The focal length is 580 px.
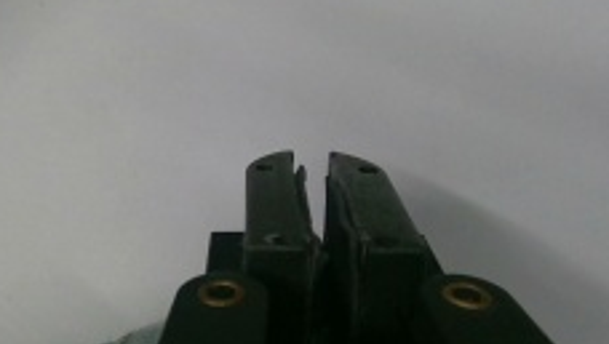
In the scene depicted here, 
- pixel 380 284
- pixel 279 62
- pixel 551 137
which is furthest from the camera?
pixel 279 62

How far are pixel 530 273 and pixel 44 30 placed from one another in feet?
0.494

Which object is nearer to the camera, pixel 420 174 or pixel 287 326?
pixel 287 326

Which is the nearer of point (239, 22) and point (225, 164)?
point (225, 164)

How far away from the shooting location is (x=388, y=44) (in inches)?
5.92

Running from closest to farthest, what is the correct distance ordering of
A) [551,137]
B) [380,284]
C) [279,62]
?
[380,284] → [551,137] → [279,62]

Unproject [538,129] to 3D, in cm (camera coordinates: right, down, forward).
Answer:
(5.2, -1.0, 13.4)

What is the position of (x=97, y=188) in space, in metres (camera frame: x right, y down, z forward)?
(-0.053, 0.004, 0.144)

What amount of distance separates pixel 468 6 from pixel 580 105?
0.038 m

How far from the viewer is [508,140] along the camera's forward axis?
13.3 cm

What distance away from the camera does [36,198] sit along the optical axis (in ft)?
0.475

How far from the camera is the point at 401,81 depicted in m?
0.145

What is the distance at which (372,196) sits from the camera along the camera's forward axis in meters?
0.091

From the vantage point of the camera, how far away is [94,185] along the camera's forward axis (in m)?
0.144

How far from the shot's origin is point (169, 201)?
0.456 feet

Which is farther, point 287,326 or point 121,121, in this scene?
point 121,121

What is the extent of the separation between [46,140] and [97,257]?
0.133ft

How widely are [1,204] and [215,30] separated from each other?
75mm

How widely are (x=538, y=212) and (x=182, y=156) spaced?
8.2cm

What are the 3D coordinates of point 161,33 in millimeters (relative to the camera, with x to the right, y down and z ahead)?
(-42, -40, 165)

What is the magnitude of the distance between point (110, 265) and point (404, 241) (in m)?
0.081

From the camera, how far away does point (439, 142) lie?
0.136 metres

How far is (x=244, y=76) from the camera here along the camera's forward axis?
0.502ft
